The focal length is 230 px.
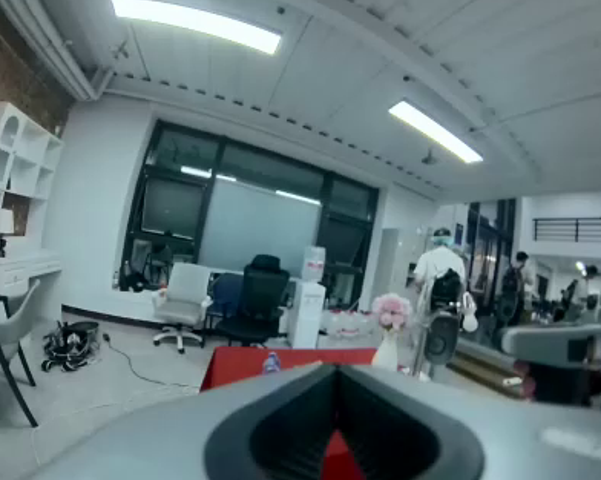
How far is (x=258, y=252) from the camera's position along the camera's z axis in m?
3.282

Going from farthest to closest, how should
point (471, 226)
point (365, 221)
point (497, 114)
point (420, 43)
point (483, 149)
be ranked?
point (471, 226), point (365, 221), point (483, 149), point (497, 114), point (420, 43)

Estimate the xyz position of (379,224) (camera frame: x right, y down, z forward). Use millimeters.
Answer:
(1324, -268, 3734)

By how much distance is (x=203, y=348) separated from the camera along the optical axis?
2330 mm

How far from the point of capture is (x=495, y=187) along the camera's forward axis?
2.824m

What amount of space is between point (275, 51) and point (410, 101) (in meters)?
1.069

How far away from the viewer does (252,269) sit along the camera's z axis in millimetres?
2518

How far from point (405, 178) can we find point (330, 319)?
104.11 inches

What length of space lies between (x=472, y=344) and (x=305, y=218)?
11.556 feet

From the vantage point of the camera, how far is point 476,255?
475.3cm

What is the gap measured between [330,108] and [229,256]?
2284mm

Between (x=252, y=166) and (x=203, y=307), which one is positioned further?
(x=252, y=166)

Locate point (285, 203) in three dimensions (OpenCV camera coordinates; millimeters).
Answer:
(-220, -550, 3445)

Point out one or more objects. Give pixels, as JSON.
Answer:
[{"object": "table", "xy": [285, 364]}]

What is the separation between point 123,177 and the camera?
239.1 cm

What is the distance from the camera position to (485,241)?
4.906 m

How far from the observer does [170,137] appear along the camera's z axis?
2.918 meters

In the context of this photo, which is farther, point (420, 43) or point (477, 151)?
point (477, 151)
